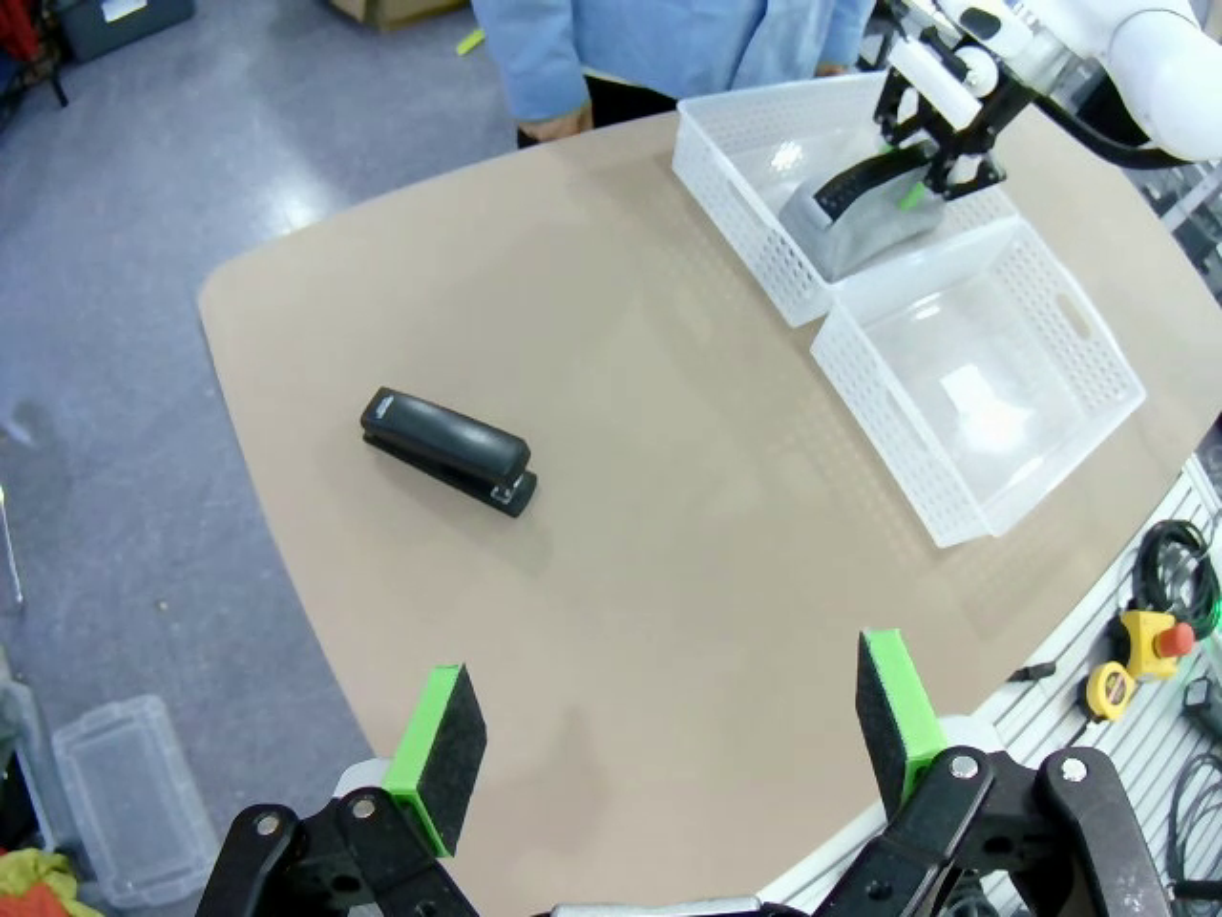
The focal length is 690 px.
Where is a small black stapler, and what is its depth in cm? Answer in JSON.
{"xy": [482, 459], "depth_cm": 40.4}
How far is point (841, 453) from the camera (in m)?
0.516
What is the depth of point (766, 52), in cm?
67.0
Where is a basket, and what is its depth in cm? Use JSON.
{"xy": [974, 362], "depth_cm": 57.7}
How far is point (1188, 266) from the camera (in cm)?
75.7
